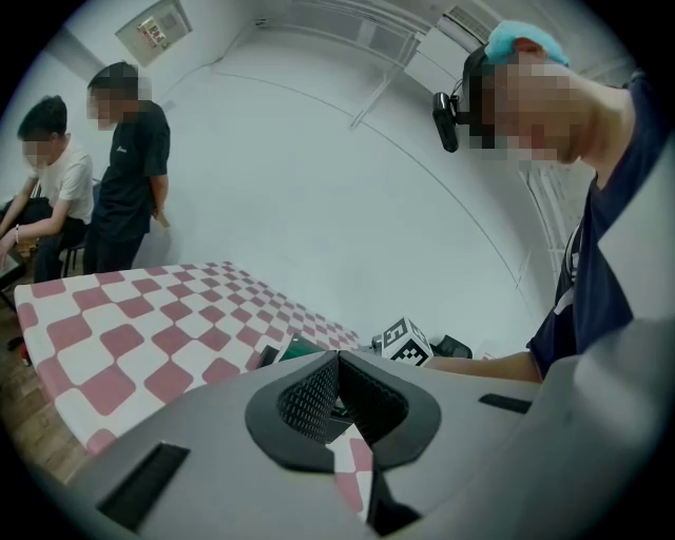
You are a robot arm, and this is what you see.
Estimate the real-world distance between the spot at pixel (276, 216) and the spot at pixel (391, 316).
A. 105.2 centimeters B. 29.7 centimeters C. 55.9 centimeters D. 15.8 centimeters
A
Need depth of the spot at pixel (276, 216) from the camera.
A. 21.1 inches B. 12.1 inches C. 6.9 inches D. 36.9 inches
D
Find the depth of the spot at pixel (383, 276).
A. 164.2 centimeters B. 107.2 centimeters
B
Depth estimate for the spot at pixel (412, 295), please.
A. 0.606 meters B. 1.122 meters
B
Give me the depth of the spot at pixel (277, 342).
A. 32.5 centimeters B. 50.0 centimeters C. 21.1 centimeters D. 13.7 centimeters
B
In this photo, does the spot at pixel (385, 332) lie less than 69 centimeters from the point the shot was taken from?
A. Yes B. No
A
